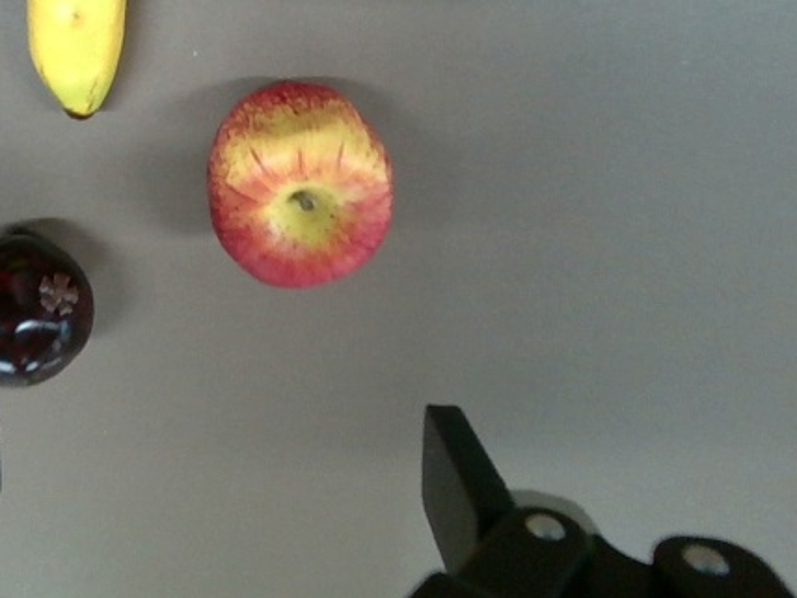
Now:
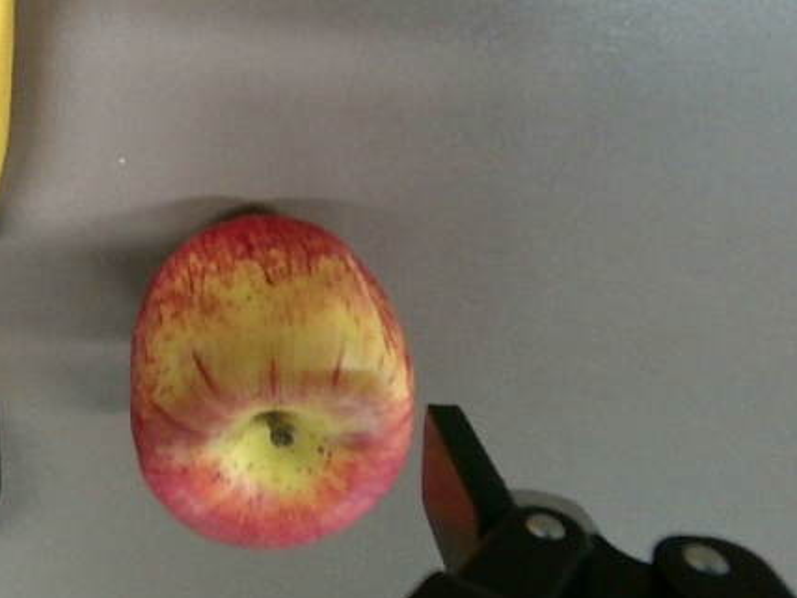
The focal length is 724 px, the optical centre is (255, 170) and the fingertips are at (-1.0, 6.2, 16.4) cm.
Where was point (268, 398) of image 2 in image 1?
[297, 175]
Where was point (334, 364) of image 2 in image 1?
[337, 153]
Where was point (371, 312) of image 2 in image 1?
[361, 128]
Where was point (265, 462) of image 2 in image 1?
[297, 226]
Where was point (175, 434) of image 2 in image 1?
[241, 203]
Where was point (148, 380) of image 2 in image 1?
[222, 173]
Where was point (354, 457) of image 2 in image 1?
[353, 218]
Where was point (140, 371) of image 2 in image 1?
[217, 171]
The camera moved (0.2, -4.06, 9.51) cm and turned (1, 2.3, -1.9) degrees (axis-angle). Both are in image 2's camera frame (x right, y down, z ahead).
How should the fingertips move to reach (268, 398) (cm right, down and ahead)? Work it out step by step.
Match in image 1: (297, 175)
Lens distortion: small
With the camera's turn undone = (297, 175) rotated by (-1, -2.3, 1.9) degrees = (268, 189)
Shift in y = 189 - 398 = -209 px
Pixels from centre = 189 - 170 = 19 px
Depth = (focal length · move down - pixels from centre · move ahead) / shift = (724 · (-4.06) - 19 · 9.51) / (-209) = (-2939.44 - 180.69) / (-209) = -3120.13 / (-209) = 14.9 cm
Right of the camera = (x - centre x) · depth / focal length = (268 - 255) · 14.9 / 724 = 0.3 cm
Down from the camera = (y - centre y) · depth / focal length = (398 - 170) · 14.9 / 724 = 4.7 cm
Offset = (right, down, depth) - fingertips = (0.3, 4.7, 14.9) - (-1.0, 6.2, 16.4) = (1.3, -1.5, -1.5) cm
If I closed now, would that point be between the fingertips? maybe
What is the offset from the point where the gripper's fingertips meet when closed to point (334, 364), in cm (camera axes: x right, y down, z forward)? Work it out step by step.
Match in image 1: (337, 153)
Lens distortion: small
With the camera's turn undone = (337, 153) rotated by (-1, -2.3, 1.9) degrees = (308, 168)
Shift in y = 168 - 364 = -196 px
Pixels from centre = 168 - 170 = -2 px
Depth = (focal length · move down - pixels from centre · move ahead) / shift = (724 · (-4.06) - (-2) · 9.51) / (-196) = (-2939.44 - (-19.02)) / (-196) = -2920.42 / (-196) = 14.9 cm
Right of the camera = (x - centre x) · depth / focal length = (334 - 255) · 14.9 / 724 = 1.6 cm
Down from the camera = (y - centre y) · depth / focal length = (364 - 170) · 14.9 / 724 = 4.0 cm
Offset = (right, down, depth) - fingertips = (1.6, 4.0, 14.9) - (-1.0, 6.2, 16.4) = (2.6, -2.2, -1.5) cm
If I closed now, would that point be between the fingertips? no
